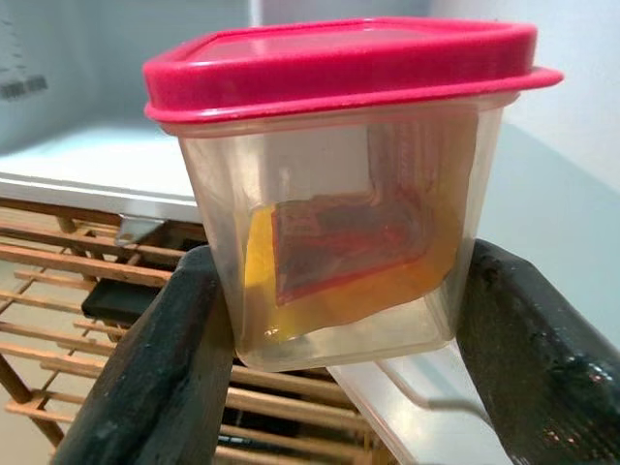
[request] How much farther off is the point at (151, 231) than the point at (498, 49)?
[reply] approximately 11.9 inches
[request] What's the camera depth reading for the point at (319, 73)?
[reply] approximately 2.2 inches
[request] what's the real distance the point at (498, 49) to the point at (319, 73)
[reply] approximately 1.1 inches
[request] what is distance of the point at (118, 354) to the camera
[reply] approximately 2.4 inches
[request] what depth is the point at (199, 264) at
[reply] approximately 3.1 inches
